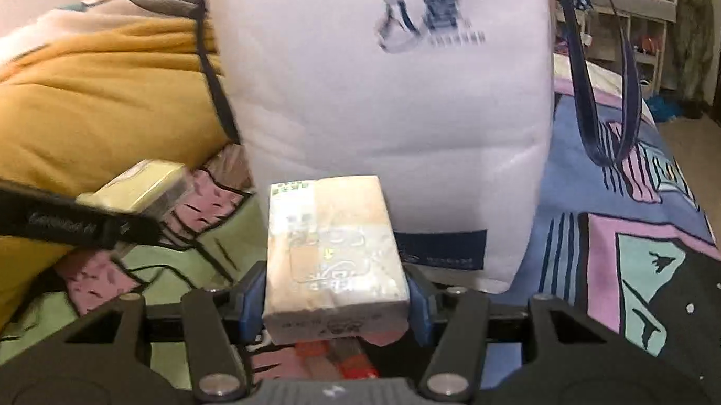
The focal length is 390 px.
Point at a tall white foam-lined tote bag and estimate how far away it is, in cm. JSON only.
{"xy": [381, 96], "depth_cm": 25.3}
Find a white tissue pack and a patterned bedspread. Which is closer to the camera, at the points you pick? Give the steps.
White tissue pack: at (333, 253), depth ≈ 12.7 cm
Patterned bedspread: at (654, 222), depth ≈ 33.1 cm
Depths: 12.7 < 33.1
Closer to the camera: white tissue pack
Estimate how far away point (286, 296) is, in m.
0.116
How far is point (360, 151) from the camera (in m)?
0.285
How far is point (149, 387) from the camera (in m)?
0.051
